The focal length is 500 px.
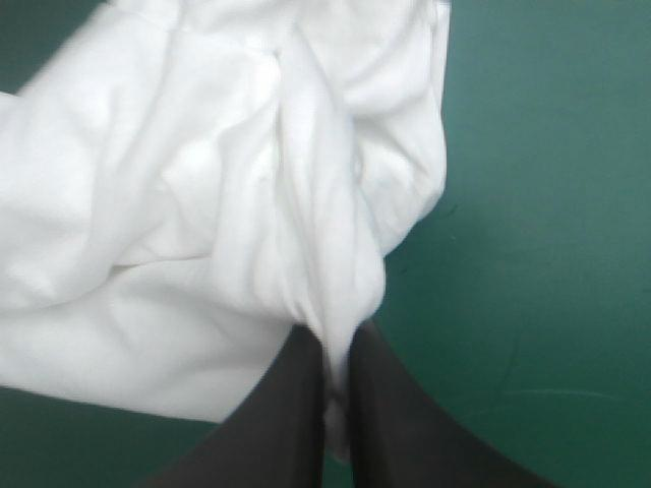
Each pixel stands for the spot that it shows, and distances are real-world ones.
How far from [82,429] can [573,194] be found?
26.0 centimetres

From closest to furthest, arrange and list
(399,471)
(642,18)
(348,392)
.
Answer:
(399,471), (348,392), (642,18)

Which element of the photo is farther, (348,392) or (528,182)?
(528,182)

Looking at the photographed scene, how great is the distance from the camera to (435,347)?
231 millimetres

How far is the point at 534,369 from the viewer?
0.745 feet

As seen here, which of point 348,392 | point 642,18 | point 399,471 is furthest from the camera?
point 642,18

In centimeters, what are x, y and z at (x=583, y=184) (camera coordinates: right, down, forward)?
(10.7, -1.5, 20.9)

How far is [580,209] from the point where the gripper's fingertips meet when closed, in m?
0.143

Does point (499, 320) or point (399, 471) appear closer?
point (399, 471)

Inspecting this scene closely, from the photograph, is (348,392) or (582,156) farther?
(582,156)

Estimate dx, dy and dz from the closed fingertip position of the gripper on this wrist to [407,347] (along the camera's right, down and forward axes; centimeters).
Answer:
(3.7, 2.6, 11.0)

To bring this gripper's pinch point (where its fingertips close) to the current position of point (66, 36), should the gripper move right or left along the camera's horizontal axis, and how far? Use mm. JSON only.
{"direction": "left", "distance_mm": 114}

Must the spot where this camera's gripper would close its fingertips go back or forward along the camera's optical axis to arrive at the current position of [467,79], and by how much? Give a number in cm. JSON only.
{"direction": "forward", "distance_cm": 8.4}

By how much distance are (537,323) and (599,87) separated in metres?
0.102

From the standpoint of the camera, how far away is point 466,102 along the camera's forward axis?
0.682ft

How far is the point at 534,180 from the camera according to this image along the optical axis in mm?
211

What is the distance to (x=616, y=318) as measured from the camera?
0.716 feet

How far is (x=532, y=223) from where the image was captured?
21.5cm

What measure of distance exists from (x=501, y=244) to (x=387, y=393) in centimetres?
15.2

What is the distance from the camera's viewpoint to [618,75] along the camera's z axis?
199 millimetres

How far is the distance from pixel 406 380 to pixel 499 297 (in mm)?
150

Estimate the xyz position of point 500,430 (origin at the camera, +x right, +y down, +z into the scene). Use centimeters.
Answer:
(8.1, 9.7, 23.4)

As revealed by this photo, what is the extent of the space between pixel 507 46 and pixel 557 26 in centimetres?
2.0

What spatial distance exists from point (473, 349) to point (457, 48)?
13.1 cm

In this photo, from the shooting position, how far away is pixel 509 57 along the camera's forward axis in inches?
7.96

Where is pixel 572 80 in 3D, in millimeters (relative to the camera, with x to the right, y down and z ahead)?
(98, -55, 201)

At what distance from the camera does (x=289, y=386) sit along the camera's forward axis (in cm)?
8.6
